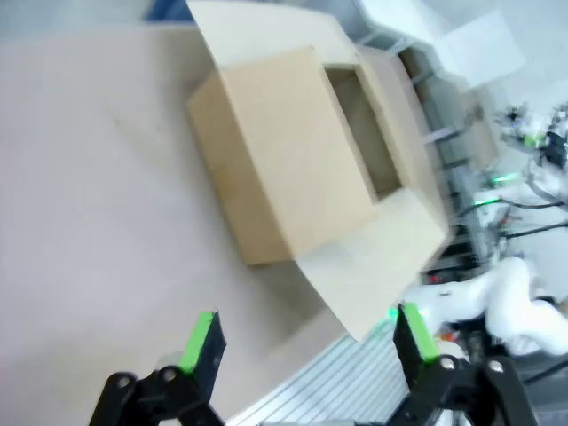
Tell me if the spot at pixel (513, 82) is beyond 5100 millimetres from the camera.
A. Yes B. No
B

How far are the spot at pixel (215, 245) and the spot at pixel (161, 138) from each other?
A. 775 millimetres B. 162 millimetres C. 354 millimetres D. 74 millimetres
B

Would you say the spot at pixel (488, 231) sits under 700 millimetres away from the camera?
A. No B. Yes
A

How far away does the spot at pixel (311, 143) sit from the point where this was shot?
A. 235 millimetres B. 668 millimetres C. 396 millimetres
C

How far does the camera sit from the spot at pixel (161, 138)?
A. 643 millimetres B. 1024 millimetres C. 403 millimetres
C

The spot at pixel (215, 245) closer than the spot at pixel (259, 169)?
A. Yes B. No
B

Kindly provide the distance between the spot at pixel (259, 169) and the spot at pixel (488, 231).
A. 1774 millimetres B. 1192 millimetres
A

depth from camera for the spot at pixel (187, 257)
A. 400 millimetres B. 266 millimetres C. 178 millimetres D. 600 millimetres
A

